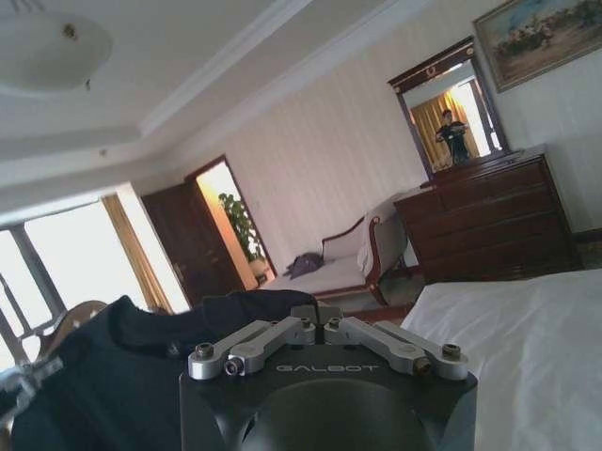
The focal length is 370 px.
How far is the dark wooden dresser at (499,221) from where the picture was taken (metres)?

Estimated at 2.757 m.

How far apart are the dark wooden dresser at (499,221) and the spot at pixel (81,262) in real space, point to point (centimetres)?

I'd say 476.7 cm.

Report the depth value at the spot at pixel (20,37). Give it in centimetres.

Approximately 178.1 cm.

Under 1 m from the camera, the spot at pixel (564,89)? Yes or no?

no

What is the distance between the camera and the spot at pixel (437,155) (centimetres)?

About 325.6 cm from the camera.

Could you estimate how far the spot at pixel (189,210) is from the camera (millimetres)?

It's 5182 mm away.

